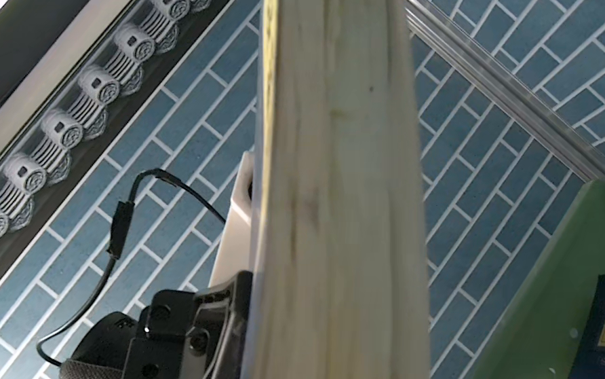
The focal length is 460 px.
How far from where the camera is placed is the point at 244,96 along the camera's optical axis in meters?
0.74

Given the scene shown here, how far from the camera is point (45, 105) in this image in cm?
73.4

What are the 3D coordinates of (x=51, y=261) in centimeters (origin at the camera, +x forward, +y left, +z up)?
(68.7, 35.3, -10.1)

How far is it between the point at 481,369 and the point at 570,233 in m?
0.10

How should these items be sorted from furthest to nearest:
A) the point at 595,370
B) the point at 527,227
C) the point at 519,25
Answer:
the point at 527,227 → the point at 519,25 → the point at 595,370

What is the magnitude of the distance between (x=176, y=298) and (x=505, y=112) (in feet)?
2.22

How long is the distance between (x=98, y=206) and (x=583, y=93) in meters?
0.70

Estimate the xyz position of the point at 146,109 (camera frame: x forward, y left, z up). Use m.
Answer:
(0.733, 0.222, 0.102)

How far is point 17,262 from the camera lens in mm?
687

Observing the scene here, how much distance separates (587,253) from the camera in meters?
0.29

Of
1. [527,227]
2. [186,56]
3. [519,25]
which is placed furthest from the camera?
[186,56]

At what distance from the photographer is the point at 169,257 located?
0.69 m

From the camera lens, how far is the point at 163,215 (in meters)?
0.70

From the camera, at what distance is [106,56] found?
749 millimetres

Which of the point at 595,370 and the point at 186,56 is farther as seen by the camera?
the point at 186,56

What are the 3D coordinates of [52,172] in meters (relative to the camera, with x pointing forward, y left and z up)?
(0.713, 0.352, 0.015)

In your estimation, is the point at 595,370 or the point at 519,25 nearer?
the point at 595,370

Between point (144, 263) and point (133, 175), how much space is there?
0.400ft

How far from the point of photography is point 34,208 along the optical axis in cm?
70.2

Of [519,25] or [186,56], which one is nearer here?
[519,25]

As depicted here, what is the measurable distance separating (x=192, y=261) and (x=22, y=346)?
10.16 inches

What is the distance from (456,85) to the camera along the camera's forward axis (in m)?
0.74

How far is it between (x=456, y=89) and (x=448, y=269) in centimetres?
26.5
